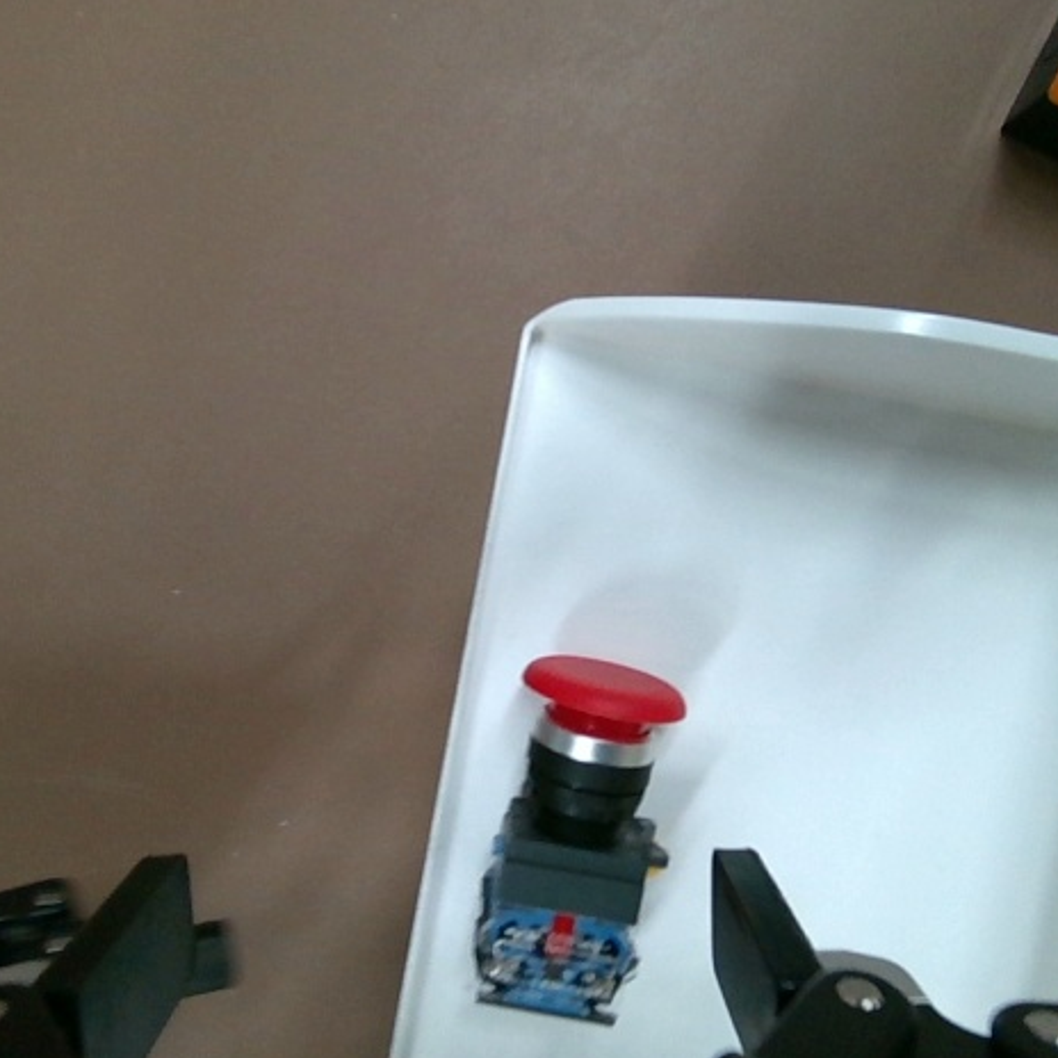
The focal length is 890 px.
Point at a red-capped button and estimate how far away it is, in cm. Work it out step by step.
Location: (603, 701)
Endpoints: (525, 683), (683, 717)
Apparent span = √((683 − 525)² + (717 − 683)²) = 162 px
Physical span ≈ 3.6 cm
Depth = focal length × physical span ÷ apparent span = 890 × 3.6 ÷ 162 = 19.8 cm
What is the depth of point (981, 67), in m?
0.365
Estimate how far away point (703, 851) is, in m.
0.221
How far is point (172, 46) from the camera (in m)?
0.363
